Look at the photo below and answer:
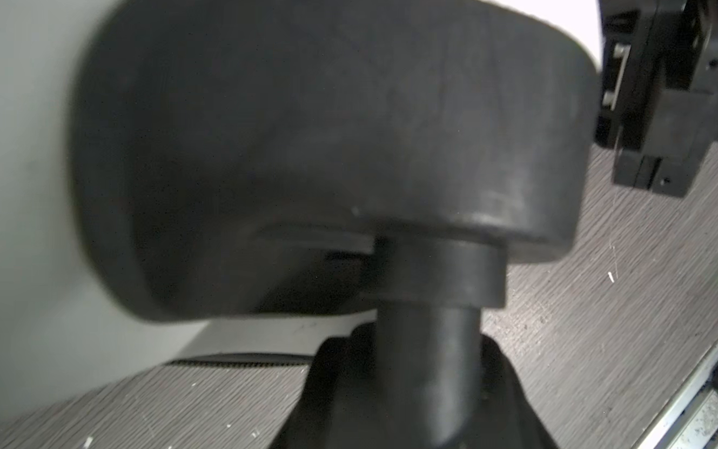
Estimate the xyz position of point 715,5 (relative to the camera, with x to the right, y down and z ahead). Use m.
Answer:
(0.123, -0.071, 0.106)

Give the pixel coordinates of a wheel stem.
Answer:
[427, 322]

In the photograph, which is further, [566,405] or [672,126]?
[566,405]

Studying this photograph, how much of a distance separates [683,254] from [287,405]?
334 millimetres

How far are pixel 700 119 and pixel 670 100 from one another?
11 millimetres

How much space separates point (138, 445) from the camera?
258 mm

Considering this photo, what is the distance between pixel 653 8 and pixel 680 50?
0.018 metres

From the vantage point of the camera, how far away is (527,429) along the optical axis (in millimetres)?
65

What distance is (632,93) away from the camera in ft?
0.441

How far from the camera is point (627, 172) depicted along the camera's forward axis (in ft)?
0.444

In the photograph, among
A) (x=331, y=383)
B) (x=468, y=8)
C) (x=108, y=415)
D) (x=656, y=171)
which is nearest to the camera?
(x=468, y=8)

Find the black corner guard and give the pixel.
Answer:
[323,123]

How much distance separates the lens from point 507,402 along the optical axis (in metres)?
0.061

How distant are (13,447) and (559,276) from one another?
375 millimetres

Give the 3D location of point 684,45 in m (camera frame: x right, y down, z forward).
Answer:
(0.119, -0.061, 0.114)

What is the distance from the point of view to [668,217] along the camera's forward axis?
0.279m

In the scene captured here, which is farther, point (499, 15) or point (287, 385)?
point (287, 385)

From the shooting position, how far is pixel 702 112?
0.106 m

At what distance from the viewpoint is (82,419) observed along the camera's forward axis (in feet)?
0.848
